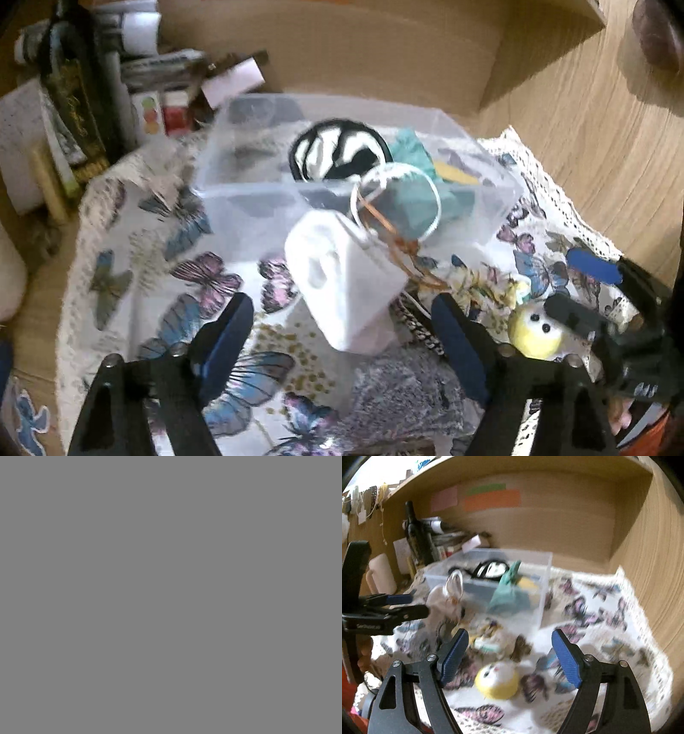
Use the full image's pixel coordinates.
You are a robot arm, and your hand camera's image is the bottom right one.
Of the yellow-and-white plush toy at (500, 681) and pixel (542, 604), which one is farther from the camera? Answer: My answer is pixel (542, 604).
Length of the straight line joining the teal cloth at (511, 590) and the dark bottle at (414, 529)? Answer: Close to 37.0cm.
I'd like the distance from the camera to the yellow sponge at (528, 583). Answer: Close to 23.3cm.
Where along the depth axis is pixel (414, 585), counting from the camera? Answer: Depth: 33.4cm.
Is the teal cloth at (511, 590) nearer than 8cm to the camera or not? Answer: no
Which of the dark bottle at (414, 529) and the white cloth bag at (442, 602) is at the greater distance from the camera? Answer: It would be the dark bottle.
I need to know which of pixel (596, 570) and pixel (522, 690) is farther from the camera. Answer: Pixel (596, 570) is farther.
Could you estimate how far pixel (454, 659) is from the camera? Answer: Its depth is about 7.6cm.
